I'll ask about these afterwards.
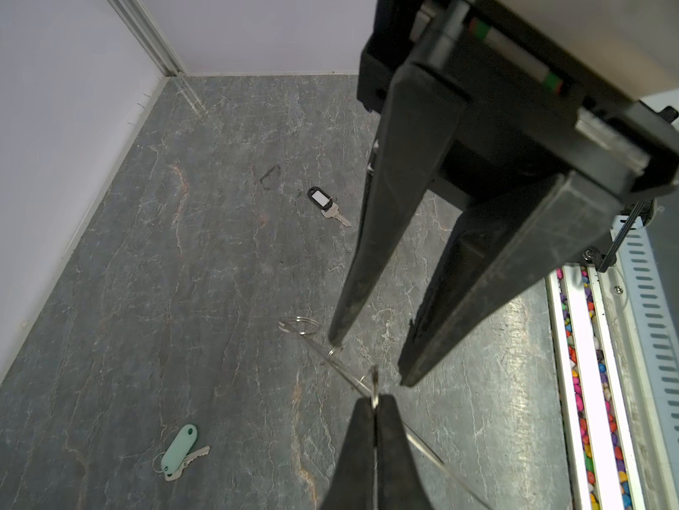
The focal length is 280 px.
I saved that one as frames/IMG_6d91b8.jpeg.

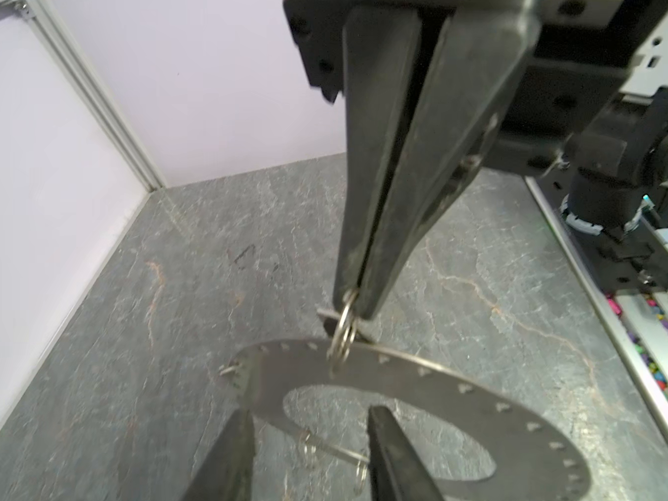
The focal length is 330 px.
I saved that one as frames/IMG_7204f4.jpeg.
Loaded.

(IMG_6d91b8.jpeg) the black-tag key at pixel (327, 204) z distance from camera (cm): 44
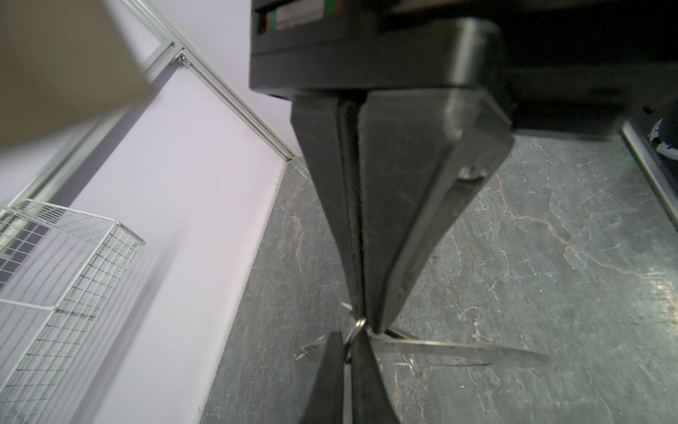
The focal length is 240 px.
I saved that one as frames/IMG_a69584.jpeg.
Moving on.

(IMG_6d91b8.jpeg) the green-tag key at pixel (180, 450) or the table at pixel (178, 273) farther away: table
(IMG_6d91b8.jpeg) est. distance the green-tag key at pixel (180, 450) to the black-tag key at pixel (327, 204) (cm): 34
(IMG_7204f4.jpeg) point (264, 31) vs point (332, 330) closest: point (332, 330)
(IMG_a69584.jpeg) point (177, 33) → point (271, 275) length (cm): 59
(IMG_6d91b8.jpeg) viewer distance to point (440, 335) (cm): 9
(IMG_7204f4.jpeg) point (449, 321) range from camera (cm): 38
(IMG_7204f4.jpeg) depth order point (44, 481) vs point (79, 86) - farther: point (79, 86)
